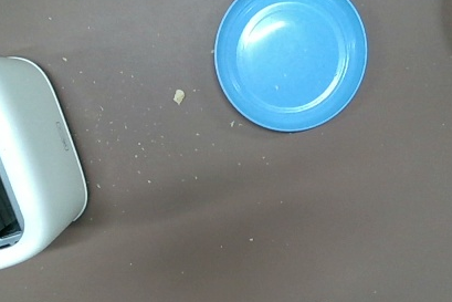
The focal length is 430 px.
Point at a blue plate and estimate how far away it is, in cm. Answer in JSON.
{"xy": [292, 39], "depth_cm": 56.2}
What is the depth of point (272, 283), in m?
0.624
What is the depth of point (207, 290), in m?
0.623
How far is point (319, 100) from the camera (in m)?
0.575
